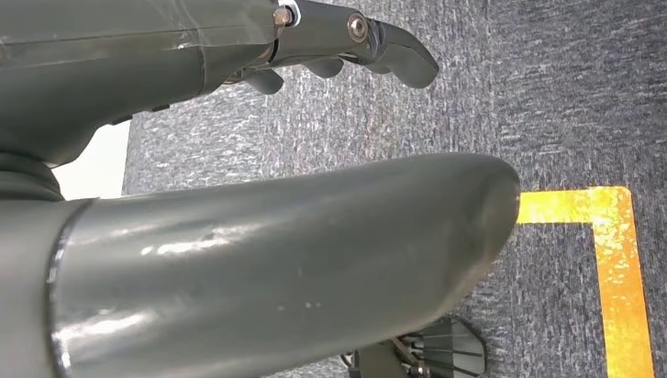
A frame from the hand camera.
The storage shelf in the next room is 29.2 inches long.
<question>Is point x=205, y=146 more in the foreground than point x=571, y=216? Yes or no?</question>
<answer>no</answer>
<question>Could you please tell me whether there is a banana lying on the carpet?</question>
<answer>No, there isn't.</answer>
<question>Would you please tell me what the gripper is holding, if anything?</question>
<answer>The gripper does not appear to be holding anything.</answer>
<question>Which is nearer in depth, point x=539, y=183 or point x=340, y=100?</question>
<answer>point x=539, y=183</answer>
<question>i need the depth for the blue carpet near x=576, y=94</question>
<answer>44.5 cm</answer>
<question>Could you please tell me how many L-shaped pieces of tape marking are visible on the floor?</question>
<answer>There is one L-shaped tape marking on the floor.</answer>
<question>What's the z-distance of the yellow floor marking near x=617, y=268 from the camera?</question>
<answer>41.3 cm</answer>
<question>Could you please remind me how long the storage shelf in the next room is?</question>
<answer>29.2 inches.</answer>
